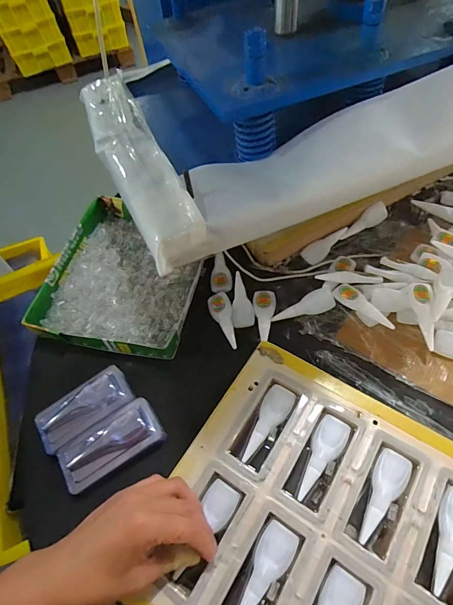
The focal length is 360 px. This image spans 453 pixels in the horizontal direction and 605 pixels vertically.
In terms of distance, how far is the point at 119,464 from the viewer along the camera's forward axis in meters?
0.388

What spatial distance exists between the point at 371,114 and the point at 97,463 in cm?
48.0

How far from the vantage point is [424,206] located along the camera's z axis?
0.563 meters

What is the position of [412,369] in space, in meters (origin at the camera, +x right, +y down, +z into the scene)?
(0.219, 0.079, 0.427)

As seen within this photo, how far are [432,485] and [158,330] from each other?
13.37 inches

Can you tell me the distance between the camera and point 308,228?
1.781ft

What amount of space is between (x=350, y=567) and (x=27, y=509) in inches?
19.19

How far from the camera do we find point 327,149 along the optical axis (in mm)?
399

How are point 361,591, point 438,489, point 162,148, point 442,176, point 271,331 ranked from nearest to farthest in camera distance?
point 361,591 < point 438,489 < point 162,148 < point 271,331 < point 442,176

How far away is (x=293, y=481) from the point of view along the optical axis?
35.0cm

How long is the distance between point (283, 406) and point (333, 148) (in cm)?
28.6

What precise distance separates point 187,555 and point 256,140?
1.367 feet

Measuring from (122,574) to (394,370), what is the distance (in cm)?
34.2

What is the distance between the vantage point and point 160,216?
1.235ft

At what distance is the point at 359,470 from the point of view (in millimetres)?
347

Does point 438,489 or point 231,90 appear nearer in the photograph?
point 438,489

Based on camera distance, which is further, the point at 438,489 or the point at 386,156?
the point at 386,156

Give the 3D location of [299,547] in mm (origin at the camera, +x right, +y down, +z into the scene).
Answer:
(65, 216, 321)

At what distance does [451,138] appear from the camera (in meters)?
0.421

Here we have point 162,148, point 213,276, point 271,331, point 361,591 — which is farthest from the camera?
point 213,276

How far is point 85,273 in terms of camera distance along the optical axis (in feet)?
1.714

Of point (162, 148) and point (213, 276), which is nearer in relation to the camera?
point (162, 148)

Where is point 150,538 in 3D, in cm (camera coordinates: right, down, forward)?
(-5.6, 17.4, 26.9)
